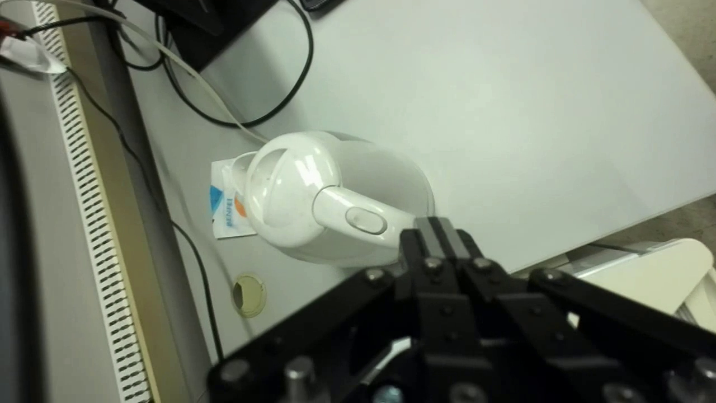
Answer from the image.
For this image, determine the depth of point (508, 158). No need to be exact. Don't use digits. -> twenty-one inches
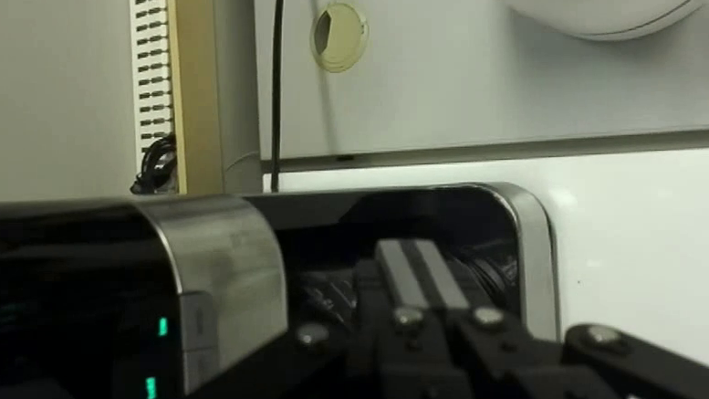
For this image, determine the depth of the btns at (199, 321). No need to be exact. Don't use digits. -> seven inches
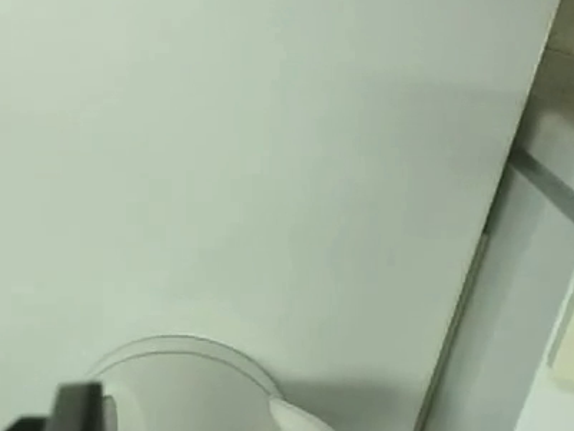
For this image, determine the depth of point (255, 265). No need to be exact. Don't use digits. -> twenty-eight inches
